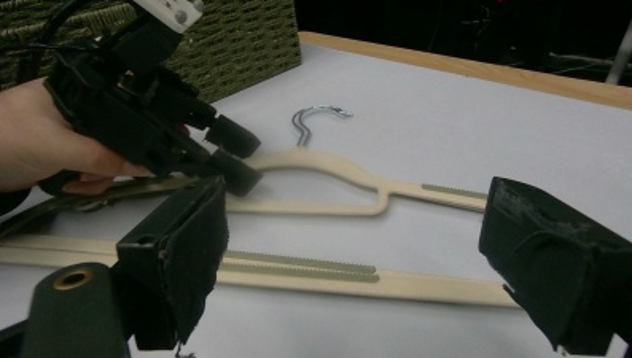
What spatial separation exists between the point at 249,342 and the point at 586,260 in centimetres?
15.8

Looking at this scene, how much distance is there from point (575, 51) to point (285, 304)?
6.387ft

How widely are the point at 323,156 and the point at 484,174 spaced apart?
0.125 m

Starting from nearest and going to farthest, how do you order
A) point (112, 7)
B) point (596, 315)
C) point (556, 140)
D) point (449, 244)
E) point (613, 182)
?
1. point (596, 315)
2. point (449, 244)
3. point (613, 182)
4. point (556, 140)
5. point (112, 7)

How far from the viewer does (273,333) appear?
0.586 feet

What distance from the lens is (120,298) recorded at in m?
0.066

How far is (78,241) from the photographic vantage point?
9.70 inches

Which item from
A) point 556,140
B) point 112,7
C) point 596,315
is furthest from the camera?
point 112,7

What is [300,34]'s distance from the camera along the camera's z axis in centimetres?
62.0

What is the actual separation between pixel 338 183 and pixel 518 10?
6.301 ft

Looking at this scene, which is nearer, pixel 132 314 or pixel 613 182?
pixel 132 314

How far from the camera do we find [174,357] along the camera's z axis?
0.575 ft

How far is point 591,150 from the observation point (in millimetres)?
258

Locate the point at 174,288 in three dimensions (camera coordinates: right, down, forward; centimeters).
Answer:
(-2.8, 2.2, 6.8)

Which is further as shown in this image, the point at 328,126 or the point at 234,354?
the point at 328,126

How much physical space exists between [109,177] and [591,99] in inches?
17.79

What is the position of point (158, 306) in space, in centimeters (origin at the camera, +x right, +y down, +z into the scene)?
(-3.1, 2.5, 6.7)

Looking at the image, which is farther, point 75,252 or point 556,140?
point 556,140

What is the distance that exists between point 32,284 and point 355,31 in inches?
64.05

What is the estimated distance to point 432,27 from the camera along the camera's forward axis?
1.456 m

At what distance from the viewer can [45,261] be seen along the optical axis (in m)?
0.238

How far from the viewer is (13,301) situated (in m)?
0.217

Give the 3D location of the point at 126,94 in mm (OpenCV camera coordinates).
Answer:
(-112, -50, 205)
